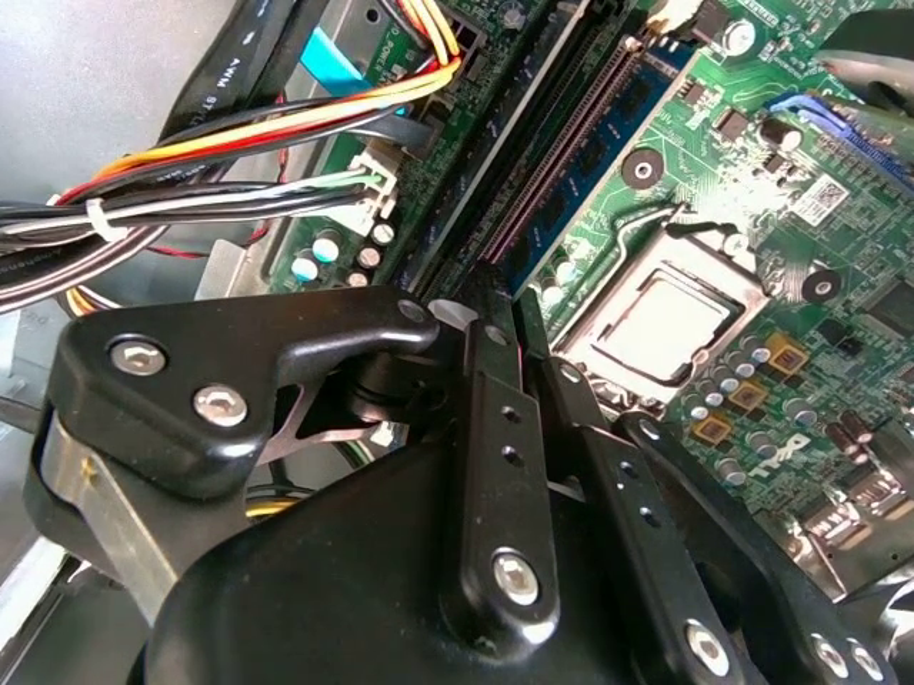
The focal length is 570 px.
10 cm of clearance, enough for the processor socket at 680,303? Yes.
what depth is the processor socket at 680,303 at It's about 18.0 cm away.
